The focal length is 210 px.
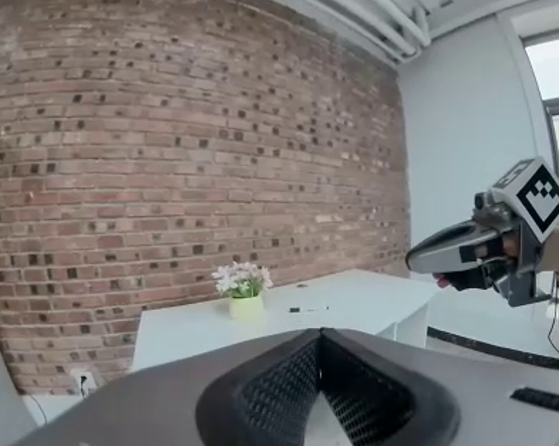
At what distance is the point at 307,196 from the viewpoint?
1203 mm

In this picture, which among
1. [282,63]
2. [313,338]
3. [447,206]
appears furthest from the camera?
[447,206]

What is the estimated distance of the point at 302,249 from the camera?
1189 millimetres

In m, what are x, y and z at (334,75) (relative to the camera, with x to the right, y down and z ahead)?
(0.351, -1.030, 1.286)

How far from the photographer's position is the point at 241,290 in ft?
2.427

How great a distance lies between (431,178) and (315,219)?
1.158 m

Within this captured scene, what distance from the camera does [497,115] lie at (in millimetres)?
1017

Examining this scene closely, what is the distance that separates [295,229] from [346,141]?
0.698 meters

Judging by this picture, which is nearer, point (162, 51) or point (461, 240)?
point (461, 240)

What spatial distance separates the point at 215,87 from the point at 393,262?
169.5 cm

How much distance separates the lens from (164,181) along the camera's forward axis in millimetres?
888

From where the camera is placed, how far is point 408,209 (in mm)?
1655

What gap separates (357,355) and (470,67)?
7.451 feet

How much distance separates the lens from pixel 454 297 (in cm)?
133.7

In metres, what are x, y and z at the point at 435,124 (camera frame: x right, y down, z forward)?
(1.297, -0.859, 1.426)

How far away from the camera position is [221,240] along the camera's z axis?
1.000 m
